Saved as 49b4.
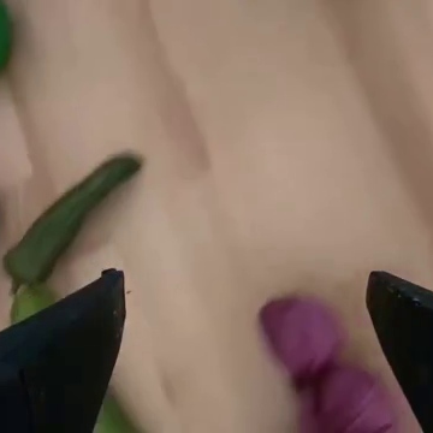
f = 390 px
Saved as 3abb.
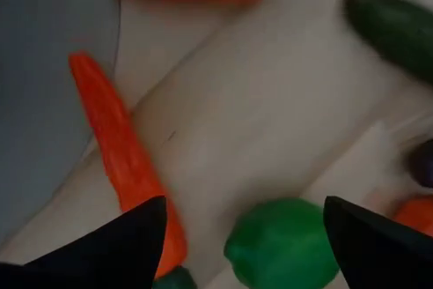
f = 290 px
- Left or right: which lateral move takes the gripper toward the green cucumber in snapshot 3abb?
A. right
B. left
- A.
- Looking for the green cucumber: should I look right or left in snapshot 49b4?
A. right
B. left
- B.
